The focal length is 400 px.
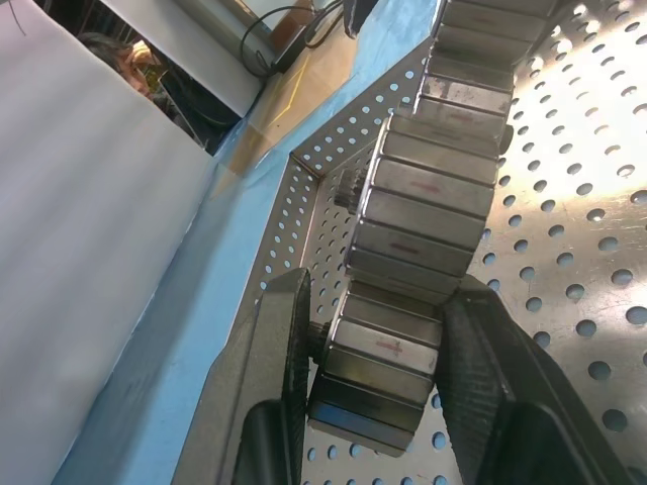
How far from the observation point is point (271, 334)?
2.66 inches

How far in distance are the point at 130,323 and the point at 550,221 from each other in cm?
59.7

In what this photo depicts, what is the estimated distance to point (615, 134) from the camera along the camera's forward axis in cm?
16.6

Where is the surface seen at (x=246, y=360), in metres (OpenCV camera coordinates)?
(-0.013, 0.019, 0.063)

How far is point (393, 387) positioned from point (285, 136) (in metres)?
0.56

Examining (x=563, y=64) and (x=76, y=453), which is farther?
(x=76, y=453)

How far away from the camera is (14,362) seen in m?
0.48

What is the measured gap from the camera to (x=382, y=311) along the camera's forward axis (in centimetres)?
7.8

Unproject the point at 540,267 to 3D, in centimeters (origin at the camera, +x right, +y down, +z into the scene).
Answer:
(8.7, 1.0, 15.8)

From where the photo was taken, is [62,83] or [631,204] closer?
[631,204]

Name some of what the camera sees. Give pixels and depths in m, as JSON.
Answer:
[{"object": "metal rollers", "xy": [424, 201], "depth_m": 0.072}]

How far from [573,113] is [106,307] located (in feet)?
2.00

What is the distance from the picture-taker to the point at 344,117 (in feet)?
1.11

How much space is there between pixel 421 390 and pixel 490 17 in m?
0.08

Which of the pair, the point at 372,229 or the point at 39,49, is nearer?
the point at 372,229

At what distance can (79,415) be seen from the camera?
512 mm

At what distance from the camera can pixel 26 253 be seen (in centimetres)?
52.3

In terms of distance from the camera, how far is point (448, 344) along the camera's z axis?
7.7 centimetres
